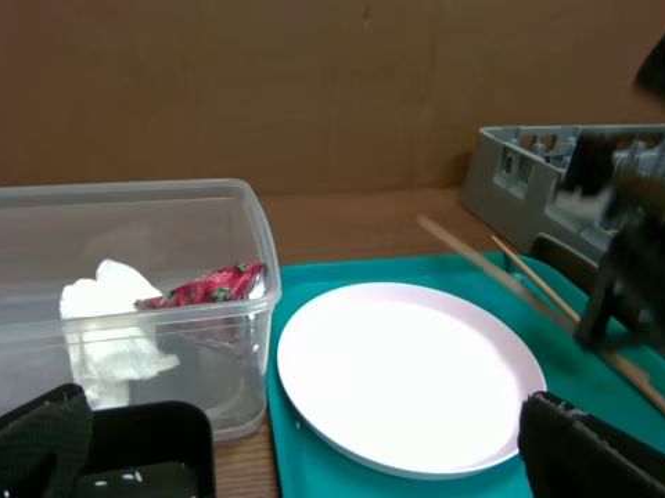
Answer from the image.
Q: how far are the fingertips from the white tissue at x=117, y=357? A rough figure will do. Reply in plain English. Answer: 177 millimetres away.
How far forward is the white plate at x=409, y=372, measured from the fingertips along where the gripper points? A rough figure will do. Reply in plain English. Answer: About 187 millimetres along the axis.
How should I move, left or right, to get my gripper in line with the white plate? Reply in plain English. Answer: From what I can see, right.
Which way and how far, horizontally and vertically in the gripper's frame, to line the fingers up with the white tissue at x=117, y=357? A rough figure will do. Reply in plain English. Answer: Move 101 millimetres left and 84 millimetres down.
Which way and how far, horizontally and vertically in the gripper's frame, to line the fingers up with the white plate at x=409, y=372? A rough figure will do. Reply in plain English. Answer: You'd move 75 millimetres right and 155 millimetres down.
